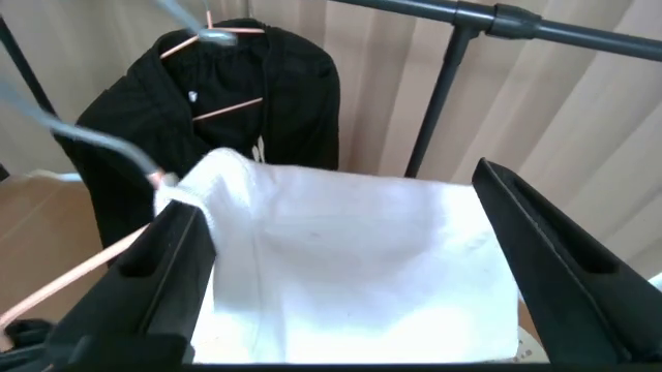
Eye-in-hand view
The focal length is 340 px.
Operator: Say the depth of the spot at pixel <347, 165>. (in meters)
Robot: About 1.092 m from the camera.
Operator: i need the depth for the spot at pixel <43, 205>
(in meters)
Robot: Around 1.381 m.
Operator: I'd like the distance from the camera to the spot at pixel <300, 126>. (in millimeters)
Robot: Its depth is about 609 mm.
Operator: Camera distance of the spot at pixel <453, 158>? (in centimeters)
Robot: Roughly 94.4 cm.
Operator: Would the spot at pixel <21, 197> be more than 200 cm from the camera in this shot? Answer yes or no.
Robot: no
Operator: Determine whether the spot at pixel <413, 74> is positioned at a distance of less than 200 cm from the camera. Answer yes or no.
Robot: yes
